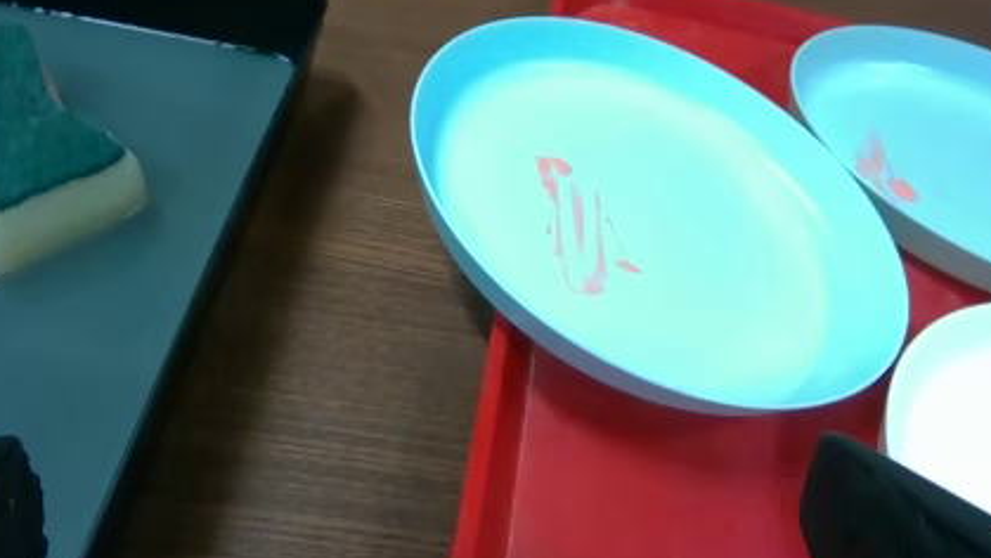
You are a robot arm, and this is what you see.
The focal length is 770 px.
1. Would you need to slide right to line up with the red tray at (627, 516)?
Yes.
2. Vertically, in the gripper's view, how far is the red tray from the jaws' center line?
Down 0.097 m.
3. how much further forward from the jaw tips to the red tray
0.081 m.
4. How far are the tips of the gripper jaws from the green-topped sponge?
0.185 m.
